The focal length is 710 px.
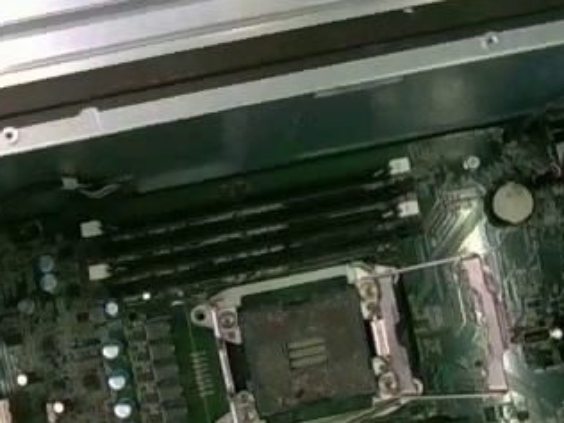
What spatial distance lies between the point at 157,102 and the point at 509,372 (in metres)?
0.234

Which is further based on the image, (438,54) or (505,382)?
(505,382)

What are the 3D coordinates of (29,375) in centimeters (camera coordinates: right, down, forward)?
(-12.2, 7.9, 33.1)

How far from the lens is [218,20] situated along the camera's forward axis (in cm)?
38.5

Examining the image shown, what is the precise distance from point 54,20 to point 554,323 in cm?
30.0

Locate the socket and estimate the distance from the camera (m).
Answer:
[309,347], 0.339 m

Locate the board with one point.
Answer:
(49, 373)

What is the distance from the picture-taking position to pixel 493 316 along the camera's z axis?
1.144 ft

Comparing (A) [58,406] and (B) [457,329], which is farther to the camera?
(B) [457,329]

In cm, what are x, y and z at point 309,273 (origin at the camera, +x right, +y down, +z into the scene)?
(1.3, 3.1, 34.5)

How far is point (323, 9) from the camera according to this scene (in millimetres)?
389

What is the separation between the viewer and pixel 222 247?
34.4cm

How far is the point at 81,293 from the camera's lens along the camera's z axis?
1.111ft

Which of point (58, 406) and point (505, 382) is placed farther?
point (505, 382)

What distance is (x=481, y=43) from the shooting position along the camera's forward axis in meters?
0.208

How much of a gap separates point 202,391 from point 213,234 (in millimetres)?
76

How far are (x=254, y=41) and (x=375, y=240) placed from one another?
6.53 inches

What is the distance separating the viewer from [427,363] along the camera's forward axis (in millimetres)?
344

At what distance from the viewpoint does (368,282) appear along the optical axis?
1.121 ft
